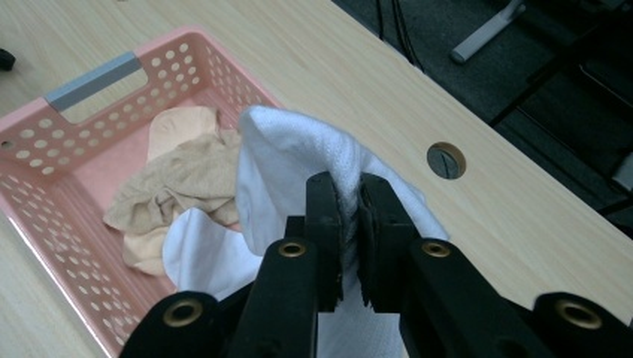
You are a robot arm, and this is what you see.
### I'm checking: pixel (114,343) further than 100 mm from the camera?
Yes.

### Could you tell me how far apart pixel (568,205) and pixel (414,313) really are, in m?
0.417 m.

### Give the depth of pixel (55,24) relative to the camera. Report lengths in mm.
390 mm.

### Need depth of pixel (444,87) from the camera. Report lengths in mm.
1246 mm.

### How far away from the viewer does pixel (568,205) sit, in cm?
38.2 cm.

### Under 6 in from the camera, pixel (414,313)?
Yes.

